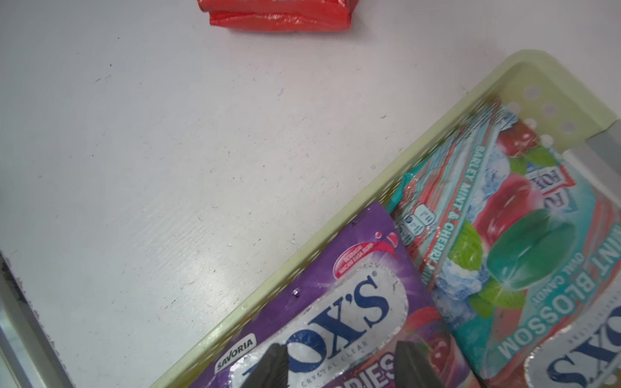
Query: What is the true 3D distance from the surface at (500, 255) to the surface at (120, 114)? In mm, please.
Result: 323
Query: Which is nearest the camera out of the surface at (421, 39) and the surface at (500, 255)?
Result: surface at (500, 255)
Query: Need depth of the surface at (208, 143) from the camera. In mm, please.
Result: 230
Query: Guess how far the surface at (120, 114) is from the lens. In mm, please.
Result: 245
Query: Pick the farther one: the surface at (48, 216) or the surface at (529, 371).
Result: surface at (48, 216)
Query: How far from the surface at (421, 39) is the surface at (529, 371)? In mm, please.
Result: 249
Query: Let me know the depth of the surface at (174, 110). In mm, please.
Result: 241
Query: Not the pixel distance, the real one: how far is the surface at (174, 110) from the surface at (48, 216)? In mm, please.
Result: 140
